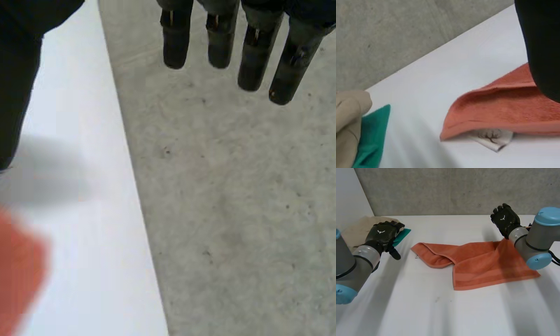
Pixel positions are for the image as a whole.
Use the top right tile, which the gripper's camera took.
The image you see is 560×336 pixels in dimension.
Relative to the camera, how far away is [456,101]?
314 millimetres

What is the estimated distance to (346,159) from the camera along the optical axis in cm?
31.1

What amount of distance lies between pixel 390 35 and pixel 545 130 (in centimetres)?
48.5

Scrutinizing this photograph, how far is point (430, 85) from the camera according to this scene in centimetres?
48.2

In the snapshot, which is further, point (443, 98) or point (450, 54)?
point (450, 54)

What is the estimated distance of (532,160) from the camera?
0.804 ft

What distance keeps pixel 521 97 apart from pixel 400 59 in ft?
1.417

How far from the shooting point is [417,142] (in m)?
0.338

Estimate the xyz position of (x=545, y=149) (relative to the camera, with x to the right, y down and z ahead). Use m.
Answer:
(0.092, 0.063, 0.250)

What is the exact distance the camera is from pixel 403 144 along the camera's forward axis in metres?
0.346

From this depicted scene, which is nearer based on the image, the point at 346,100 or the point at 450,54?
the point at 346,100

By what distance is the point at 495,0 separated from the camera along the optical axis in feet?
2.412

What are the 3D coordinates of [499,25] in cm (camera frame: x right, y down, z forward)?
(13.0, -15.2, 63.2)

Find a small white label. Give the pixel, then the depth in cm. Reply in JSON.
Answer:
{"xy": [491, 138], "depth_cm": 28.7}

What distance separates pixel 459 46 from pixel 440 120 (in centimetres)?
29.7

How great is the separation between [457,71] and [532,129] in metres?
0.247

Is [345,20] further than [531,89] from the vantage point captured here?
Yes

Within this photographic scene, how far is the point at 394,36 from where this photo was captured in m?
0.638
